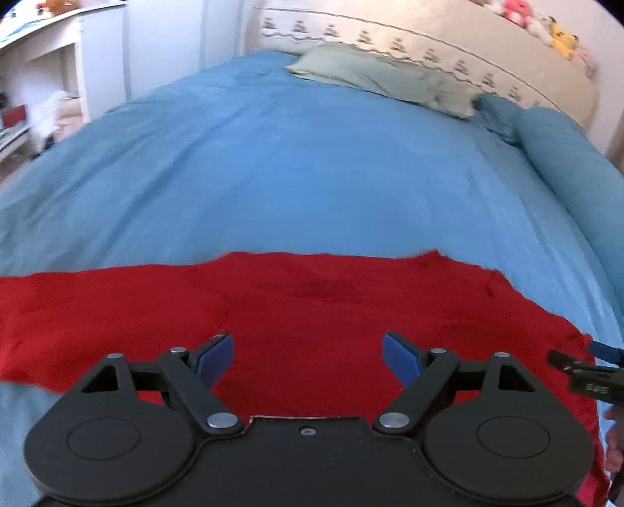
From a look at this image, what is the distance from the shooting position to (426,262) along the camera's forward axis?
30.9cm

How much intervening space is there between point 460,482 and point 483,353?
245 millimetres

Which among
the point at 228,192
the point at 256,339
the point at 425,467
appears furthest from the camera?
the point at 228,192

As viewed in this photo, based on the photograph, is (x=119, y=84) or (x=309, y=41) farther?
(x=309, y=41)

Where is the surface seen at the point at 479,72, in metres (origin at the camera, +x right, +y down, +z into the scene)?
(0.783, -0.927, 0.932)

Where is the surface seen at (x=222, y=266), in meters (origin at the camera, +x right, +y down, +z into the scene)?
(-0.081, -0.005, 0.259)

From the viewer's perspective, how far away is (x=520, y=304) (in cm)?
29.5

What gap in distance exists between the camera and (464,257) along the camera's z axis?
0.337m

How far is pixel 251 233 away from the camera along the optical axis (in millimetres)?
300

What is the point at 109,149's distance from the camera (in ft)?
1.182

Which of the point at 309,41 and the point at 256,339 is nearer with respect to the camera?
the point at 256,339

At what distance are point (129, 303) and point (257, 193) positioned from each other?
0.203 metres

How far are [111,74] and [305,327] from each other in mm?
863

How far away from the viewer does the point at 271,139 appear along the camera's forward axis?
0.455 m

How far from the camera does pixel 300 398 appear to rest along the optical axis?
0.190 m

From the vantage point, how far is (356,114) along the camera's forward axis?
0.628 meters

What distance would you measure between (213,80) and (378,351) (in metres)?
0.795

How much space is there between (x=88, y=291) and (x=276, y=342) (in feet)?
0.606

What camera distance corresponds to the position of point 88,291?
21.0cm

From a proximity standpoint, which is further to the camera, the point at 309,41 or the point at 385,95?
the point at 309,41

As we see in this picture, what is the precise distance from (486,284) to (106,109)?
0.962 metres

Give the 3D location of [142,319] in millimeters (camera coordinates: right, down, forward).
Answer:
(-140, 40, 208)

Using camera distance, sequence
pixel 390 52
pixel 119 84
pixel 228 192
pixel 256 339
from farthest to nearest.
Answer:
pixel 390 52, pixel 119 84, pixel 228 192, pixel 256 339
